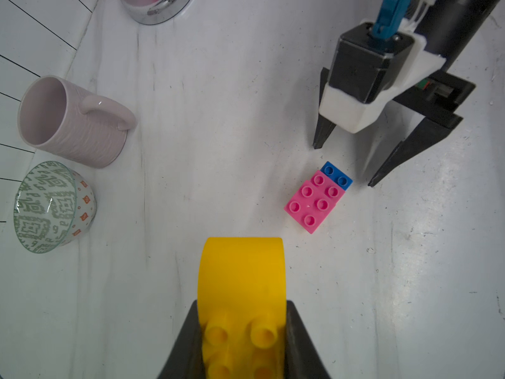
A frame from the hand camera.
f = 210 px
[request] If you index the photo as a matrix with rows counted from the top, does the blue brick @ <331, 171> sit in a later row than the yellow lego brick @ <241, 275>?
[reply] no
[request] After turning the printed photo 180 degrees, which side of the yellow lego brick @ <241, 275> is the blue brick @ <331, 171> on, left or right?
[reply] left
[request] If this photo were flipped left-to-right, would the yellow lego brick @ <241, 275> be to the left or right of the blue brick @ <331, 171>?
[reply] right
[request] After turning the picture upside down, would the blue brick @ <331, 171> end up nearer the top edge than the yellow lego brick @ <241, 275>?
[reply] no
